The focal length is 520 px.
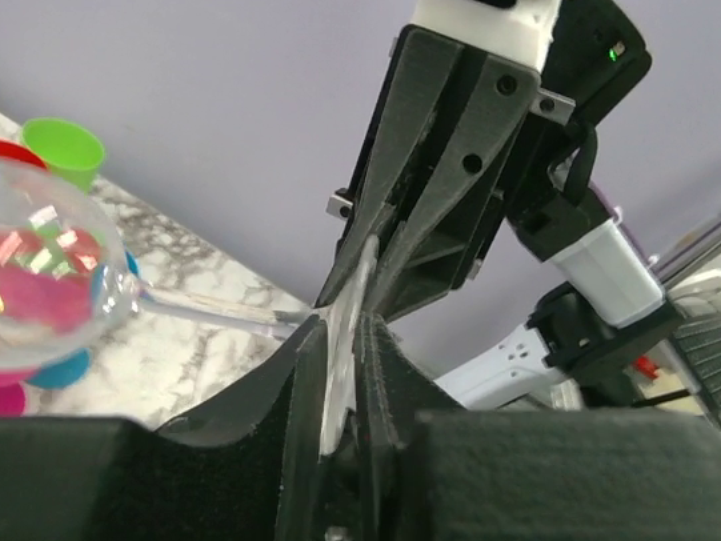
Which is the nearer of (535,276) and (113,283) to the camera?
(113,283)

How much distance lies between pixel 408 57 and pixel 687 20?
1.836 ft

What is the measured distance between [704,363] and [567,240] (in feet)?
1.66

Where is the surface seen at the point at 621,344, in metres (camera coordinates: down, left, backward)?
(0.070, -0.248, -0.492)

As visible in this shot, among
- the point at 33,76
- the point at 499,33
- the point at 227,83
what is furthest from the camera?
the point at 33,76

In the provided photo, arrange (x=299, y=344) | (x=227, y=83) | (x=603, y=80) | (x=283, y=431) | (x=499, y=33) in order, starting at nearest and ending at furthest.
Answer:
(x=283, y=431) → (x=299, y=344) → (x=499, y=33) → (x=603, y=80) → (x=227, y=83)

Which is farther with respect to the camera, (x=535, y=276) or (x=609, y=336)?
(x=535, y=276)

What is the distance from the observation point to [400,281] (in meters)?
0.21

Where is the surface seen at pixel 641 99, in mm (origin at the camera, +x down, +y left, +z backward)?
(-215, -353, -643)

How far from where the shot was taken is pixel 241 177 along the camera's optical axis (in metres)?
0.82

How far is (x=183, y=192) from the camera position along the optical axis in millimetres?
855

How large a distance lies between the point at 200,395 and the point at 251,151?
361 millimetres

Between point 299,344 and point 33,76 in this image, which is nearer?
point 299,344

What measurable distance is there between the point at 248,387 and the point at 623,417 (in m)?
0.07

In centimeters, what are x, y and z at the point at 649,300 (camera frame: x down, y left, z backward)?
(2.7, -25.8, -46.0)

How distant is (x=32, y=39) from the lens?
74.9cm

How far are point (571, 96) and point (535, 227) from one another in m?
0.09

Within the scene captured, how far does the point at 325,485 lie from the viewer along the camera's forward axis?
2.202 ft

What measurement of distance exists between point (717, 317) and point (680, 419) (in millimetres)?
1011

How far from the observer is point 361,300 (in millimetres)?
176

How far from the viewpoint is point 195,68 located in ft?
2.39

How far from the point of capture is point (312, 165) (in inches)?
30.88

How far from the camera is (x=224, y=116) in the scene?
30.06 inches
